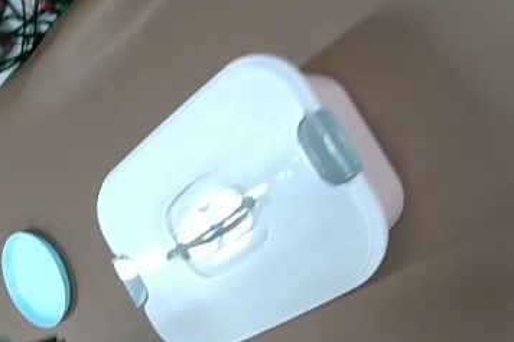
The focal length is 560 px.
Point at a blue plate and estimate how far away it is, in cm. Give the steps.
Pixel: (36, 277)
Opposite edges: (14, 234), (58, 322)
Span in the image = √((58 - 14)² + (322 - 234)²) = 98 px
True span ≈ 18.0 cm
Depth = focal length · true span / span in the image = 560 · 18.0 / 98 = 102.9 cm
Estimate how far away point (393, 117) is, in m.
0.605
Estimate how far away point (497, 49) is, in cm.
53.3
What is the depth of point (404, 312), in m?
0.652
